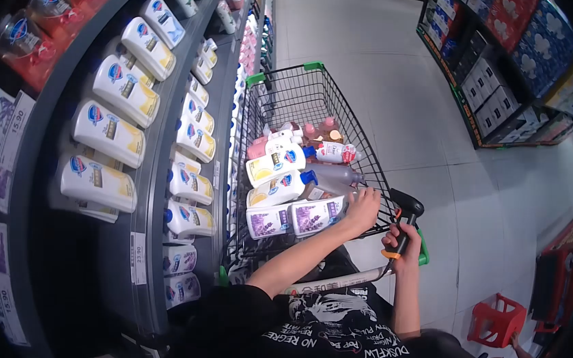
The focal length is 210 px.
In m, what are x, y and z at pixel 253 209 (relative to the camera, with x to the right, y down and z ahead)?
(-0.100, 0.094, 0.634)

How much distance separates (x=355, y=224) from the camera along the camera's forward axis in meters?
0.440

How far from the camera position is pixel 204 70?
790 mm

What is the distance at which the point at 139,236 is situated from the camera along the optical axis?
1.070 feet

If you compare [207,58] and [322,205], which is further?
[207,58]

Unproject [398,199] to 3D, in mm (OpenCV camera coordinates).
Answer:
(266, 49, 448)

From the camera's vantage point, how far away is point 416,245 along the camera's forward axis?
0.362 metres

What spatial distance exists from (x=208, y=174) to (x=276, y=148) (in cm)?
26.0

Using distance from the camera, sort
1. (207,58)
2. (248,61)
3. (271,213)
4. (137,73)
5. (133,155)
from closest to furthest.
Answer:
(133,155) → (137,73) → (271,213) → (207,58) → (248,61)

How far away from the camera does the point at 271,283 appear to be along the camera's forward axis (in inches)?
13.12

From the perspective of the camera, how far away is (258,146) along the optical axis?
2.570ft

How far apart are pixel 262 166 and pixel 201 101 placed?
38.1cm

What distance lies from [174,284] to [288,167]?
51.8 centimetres

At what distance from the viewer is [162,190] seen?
0.398 m

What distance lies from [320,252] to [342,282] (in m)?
0.100

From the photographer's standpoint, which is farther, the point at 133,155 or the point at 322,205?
the point at 322,205

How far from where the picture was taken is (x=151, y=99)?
39.4cm

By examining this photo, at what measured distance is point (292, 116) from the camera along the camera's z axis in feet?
3.522

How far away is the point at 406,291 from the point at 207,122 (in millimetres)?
807

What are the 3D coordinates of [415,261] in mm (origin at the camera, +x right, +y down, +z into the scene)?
(277, 178, 363)

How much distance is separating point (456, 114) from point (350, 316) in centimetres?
190.3

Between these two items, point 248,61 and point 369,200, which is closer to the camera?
point 369,200

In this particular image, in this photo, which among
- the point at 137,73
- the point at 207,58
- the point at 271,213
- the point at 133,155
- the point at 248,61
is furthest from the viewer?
the point at 248,61
